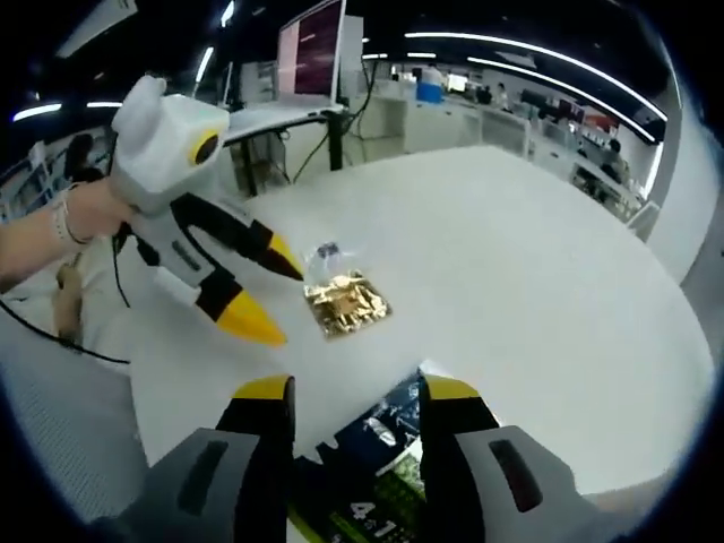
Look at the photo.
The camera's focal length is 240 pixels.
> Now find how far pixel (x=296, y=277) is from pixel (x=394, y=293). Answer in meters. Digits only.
0.094
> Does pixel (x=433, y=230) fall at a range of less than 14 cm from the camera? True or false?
false
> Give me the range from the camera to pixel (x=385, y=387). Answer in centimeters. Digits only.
16.4
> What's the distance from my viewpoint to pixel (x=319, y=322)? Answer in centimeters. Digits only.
20.6
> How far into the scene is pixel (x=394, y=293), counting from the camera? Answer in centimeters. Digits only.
23.1
